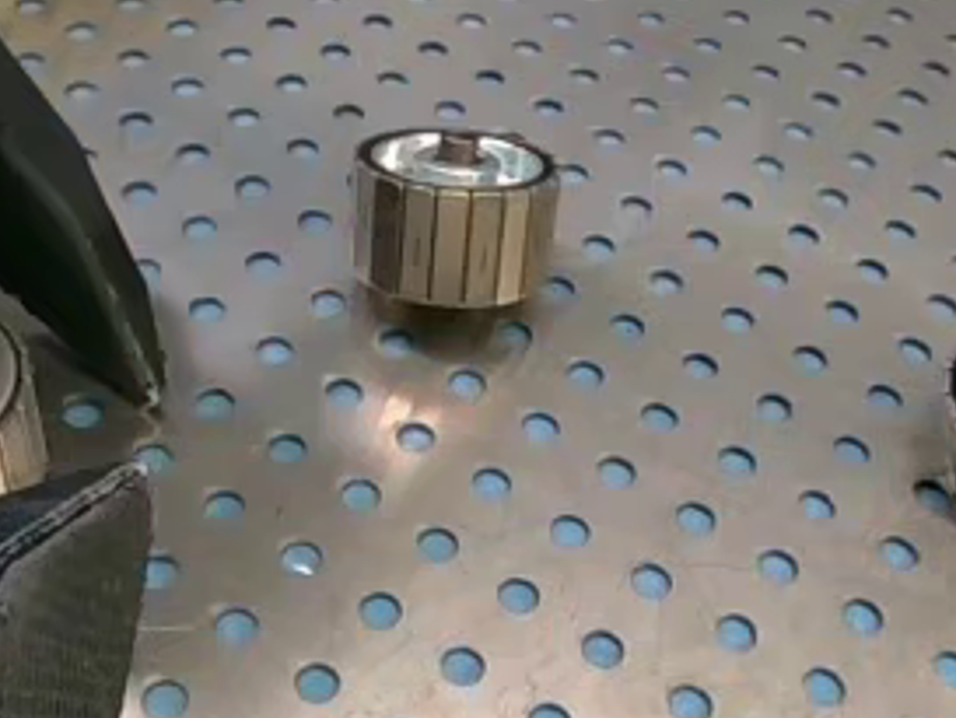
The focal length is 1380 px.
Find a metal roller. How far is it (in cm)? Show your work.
Position in the image: (449, 201)
Edges: (358, 218), (555, 218)
Span in pixels = 555 - 358 = 197 px
Physical span ≈ 3.4 cm
Depth = focal length · physical span / span in pixels = 1380 · 3.4 / 197 = 23.8 cm
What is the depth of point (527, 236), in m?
0.24
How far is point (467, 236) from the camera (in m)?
0.23
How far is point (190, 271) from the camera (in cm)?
25.2
